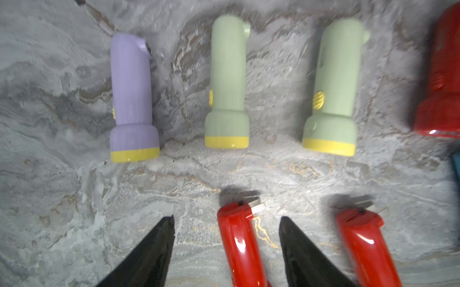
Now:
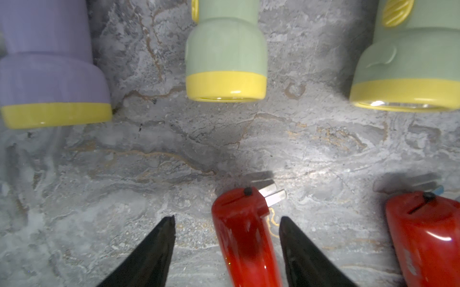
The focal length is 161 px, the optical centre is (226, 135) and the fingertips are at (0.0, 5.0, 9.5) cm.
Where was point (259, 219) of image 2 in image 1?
[249, 225]
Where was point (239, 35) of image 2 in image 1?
[233, 117]
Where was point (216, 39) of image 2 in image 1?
[221, 120]
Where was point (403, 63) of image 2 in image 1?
[320, 131]
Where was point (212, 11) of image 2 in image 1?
[219, 105]
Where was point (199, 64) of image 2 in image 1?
[212, 132]
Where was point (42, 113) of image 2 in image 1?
[128, 155]
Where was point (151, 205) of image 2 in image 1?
[176, 212]
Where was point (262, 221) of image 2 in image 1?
[251, 226]
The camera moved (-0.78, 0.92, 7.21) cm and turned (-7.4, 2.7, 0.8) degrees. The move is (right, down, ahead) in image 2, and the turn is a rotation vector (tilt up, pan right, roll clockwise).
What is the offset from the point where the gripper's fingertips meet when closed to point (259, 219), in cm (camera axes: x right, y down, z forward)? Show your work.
Match in image 1: (249, 225)
Lens distortion: small, but non-square pixels can throw off triangulation
Depth by eye ≈ 10.0 cm
Right of the camera ≈ 2.1 cm
Down from the camera ≈ 4.9 cm
Offset = (right, down, depth) − fingertips = (2.1, 4.9, 10.0) − (0.0, 5.0, 9.5) = (2.1, -0.1, 0.5) cm
Between the fingers? maybe
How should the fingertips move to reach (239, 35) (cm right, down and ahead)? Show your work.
Match in image 1: (233, 117)
Lens distortion: small, but non-square pixels can throw off triangulation
Depth by eye ≈ 7.7 cm
Right of the camera ≈ 0.6 cm
Down from the camera ≈ -4.5 cm
Offset = (right, down, depth) − fingertips = (0.6, -4.5, 7.7) − (0.0, 5.0, 9.5) = (0.6, -9.5, -1.8) cm
Between the fingers? no
